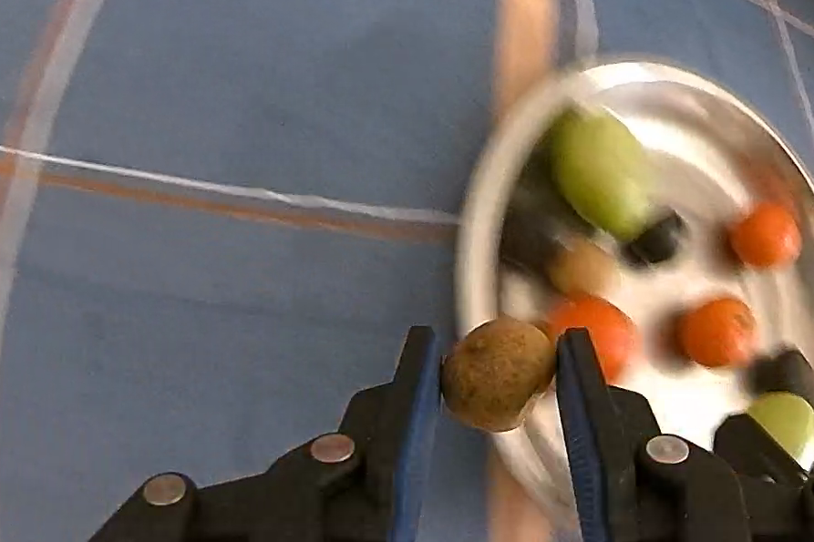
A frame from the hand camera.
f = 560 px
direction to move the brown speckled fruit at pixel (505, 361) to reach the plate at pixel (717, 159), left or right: right
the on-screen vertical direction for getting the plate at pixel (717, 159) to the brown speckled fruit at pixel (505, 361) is down
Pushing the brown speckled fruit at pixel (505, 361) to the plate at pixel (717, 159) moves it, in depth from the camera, farther
